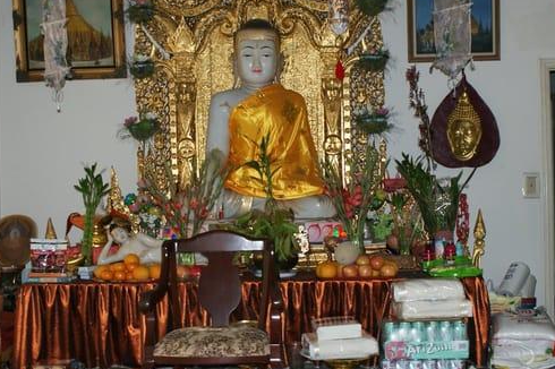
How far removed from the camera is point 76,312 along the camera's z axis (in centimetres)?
463

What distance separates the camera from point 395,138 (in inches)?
252

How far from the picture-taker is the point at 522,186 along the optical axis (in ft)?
20.8

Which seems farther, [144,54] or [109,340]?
[144,54]

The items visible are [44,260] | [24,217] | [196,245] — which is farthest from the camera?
[24,217]

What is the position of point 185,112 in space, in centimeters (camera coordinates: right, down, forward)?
(-70, -55, 640)

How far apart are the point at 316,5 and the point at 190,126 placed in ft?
4.36

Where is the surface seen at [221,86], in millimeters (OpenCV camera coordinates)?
(-433, -756, 6506)

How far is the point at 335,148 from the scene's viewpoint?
6380 millimetres

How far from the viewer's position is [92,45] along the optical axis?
254 inches

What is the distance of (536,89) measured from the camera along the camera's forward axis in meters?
6.36

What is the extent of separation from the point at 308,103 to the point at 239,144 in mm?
689

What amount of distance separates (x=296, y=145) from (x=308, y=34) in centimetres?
90

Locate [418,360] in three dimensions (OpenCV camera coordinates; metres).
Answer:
(0.73, 0.91, 4.34)

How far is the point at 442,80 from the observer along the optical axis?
638 centimetres

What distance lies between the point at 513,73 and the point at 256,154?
2.04m

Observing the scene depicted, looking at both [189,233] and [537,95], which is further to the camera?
[537,95]

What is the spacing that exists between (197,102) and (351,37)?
4.17 feet

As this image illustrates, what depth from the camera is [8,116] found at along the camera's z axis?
655cm

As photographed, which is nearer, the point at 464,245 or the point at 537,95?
the point at 464,245

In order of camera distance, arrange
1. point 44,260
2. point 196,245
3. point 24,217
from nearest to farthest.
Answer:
point 196,245 → point 44,260 → point 24,217

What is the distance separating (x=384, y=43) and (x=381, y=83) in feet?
1.03

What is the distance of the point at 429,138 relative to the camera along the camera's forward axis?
20.5ft
